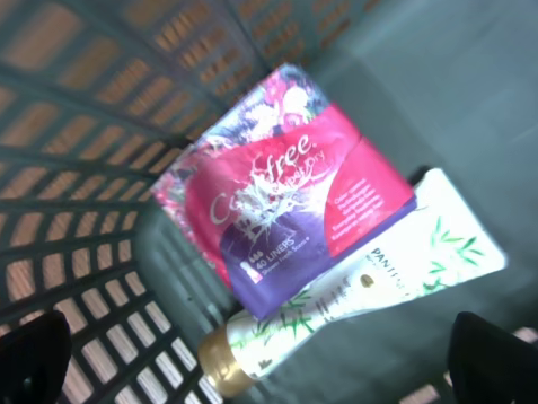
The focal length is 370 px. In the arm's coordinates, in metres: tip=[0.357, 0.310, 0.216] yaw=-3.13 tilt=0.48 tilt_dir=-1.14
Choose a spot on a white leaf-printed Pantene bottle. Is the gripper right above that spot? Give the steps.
White leaf-printed Pantene bottle: pixel (435, 251)
Where the gripper would land: (297, 252)
Offset right in the picture ≈ 0.088 m
Offset up in the picture ≈ 0.000 m
Picture right, in the arm's axes = (cos(yaw), sin(yaw)) = (cos(-3.13), sin(-3.13)) = (-1.000, -0.012)
Picture up, in the arm's axes = (-sin(yaw), cos(yaw)) = (0.012, -1.000)
Move = offset right × picture right + offset up × picture up = 0.088 × (-1.000, -0.012) + 0.000 × (0.012, -1.000) = (-0.088, -0.001) m
Goal = tip + move = (0.357, 0.310) + (-0.088, -0.001) = (0.269, 0.309) m
Distance to move = √((-0.088)² + (-0.001)²) = 0.088 m
Lined up (within 0.02 m)? 0.088 ≥ 0.02, so no
